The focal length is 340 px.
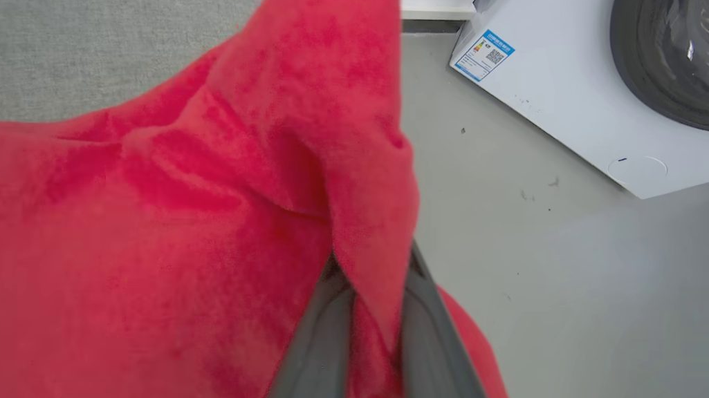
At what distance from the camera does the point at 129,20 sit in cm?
18.0

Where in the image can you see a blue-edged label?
(483, 54)

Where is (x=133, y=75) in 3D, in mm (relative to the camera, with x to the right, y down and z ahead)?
(-110, -62, 171)

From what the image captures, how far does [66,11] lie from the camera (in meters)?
0.169

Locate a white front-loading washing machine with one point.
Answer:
(550, 128)

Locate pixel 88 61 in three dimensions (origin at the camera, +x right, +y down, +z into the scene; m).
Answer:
(-0.128, -0.066, 0.164)

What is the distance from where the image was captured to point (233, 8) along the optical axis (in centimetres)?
21.4

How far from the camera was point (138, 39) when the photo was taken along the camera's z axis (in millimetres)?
179

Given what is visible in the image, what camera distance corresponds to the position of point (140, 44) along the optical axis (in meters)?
0.178

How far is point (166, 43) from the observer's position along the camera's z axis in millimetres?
185

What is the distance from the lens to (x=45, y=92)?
152mm

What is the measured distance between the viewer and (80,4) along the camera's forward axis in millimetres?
173
